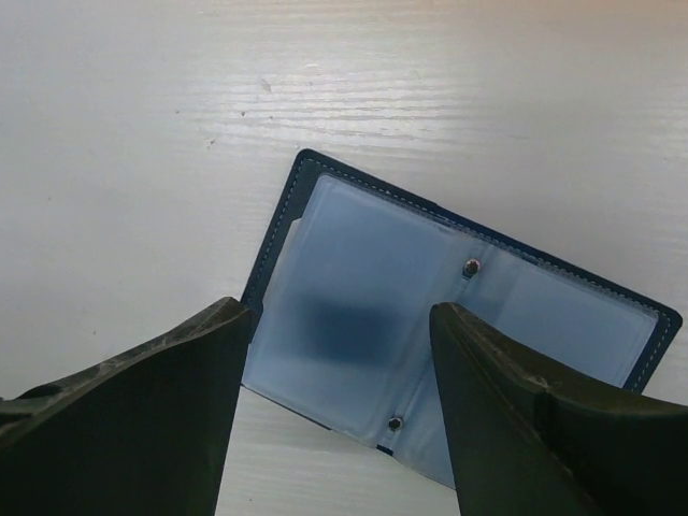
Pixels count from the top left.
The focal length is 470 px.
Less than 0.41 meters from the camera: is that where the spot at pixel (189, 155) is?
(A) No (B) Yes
(B) Yes
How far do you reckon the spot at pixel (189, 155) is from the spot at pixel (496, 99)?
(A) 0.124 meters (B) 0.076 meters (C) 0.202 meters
(A) 0.124 meters
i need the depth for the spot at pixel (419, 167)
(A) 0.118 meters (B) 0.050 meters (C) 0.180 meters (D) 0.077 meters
(C) 0.180 meters
